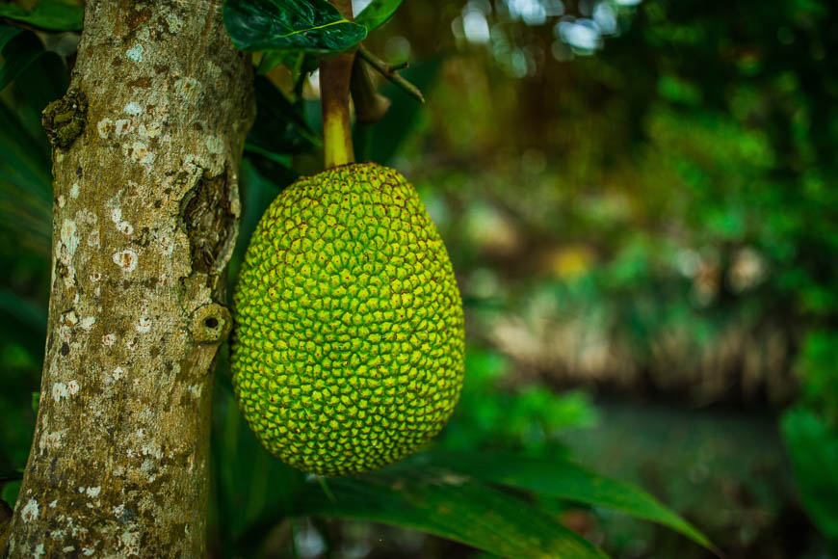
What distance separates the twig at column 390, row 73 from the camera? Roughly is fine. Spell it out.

eighty centimetres

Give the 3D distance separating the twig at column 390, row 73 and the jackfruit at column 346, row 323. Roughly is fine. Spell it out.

twenty-seven centimetres

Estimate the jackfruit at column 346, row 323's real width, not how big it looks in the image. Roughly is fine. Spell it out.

twenty-three centimetres

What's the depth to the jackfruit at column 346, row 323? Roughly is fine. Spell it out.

seventy-six centimetres

